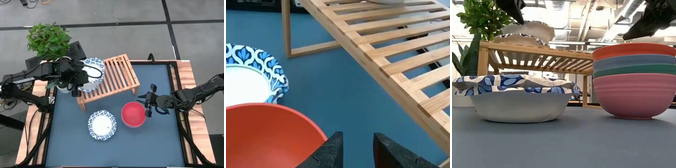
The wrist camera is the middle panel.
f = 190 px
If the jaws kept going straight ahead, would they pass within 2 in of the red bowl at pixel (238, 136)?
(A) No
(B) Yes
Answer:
A
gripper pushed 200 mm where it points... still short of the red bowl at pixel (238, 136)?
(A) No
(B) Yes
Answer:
A
